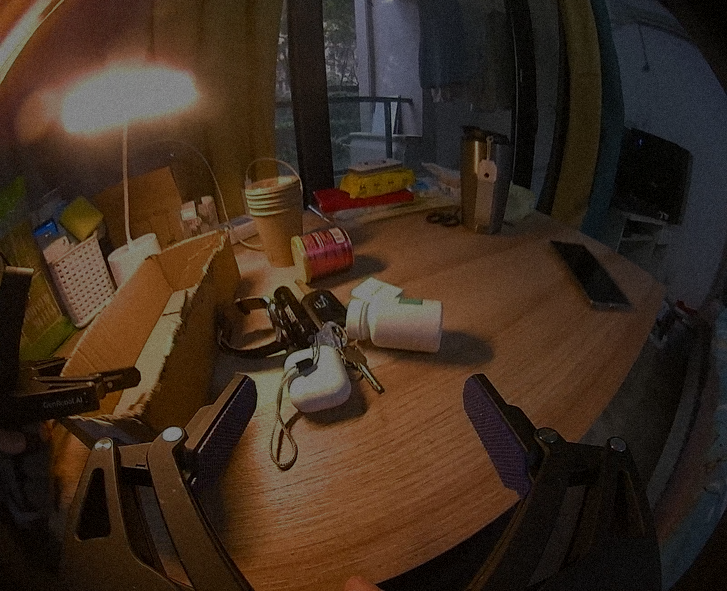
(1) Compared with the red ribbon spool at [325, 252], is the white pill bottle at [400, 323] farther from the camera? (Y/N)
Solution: N
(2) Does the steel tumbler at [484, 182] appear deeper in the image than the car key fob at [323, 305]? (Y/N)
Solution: Y
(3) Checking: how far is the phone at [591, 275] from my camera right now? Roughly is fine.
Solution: approximately 279 millimetres
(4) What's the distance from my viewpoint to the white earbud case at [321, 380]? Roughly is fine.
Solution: approximately 185 millimetres
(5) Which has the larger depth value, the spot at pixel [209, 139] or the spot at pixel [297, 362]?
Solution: the spot at pixel [209, 139]
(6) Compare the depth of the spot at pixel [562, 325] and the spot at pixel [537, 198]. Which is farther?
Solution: the spot at pixel [537, 198]
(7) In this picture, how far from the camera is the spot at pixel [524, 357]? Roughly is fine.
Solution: approximately 209 millimetres
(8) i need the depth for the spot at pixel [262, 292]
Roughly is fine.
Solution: approximately 320 millimetres
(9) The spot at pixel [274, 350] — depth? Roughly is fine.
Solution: approximately 225 millimetres
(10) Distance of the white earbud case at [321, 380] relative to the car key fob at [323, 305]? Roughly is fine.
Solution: approximately 94 millimetres
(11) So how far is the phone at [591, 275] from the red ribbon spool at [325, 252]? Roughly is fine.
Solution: approximately 349 millimetres
